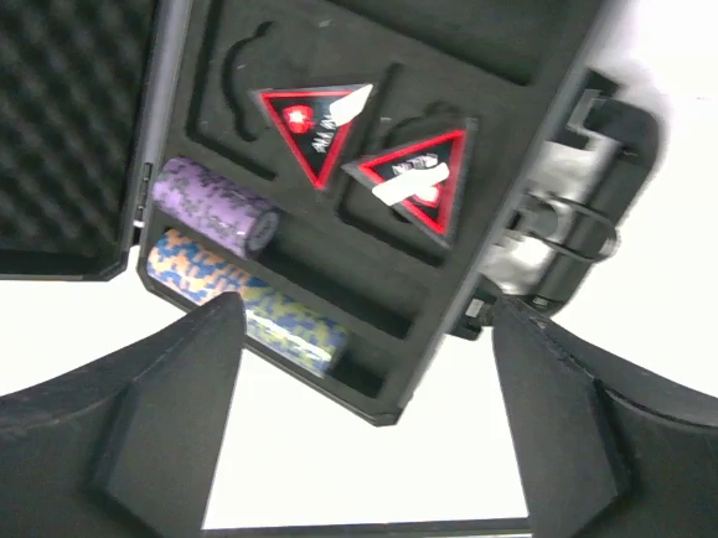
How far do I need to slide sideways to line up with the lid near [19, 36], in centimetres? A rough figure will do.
Left 19 centimetres

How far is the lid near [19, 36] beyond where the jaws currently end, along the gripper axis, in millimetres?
190 millimetres

